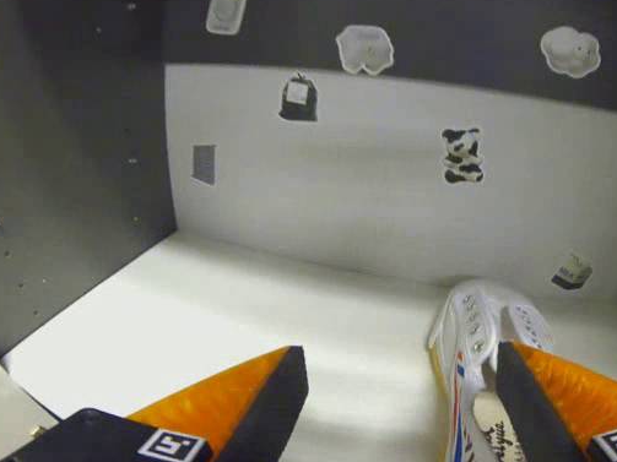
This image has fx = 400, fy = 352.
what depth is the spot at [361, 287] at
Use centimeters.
37.3 centimeters

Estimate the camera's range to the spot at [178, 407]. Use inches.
4.2 inches

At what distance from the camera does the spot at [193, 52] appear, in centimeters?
34.0 centimeters

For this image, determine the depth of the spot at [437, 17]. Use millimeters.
250 millimeters

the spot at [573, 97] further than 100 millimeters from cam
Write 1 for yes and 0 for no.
1

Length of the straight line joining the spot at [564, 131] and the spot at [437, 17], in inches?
5.9 inches

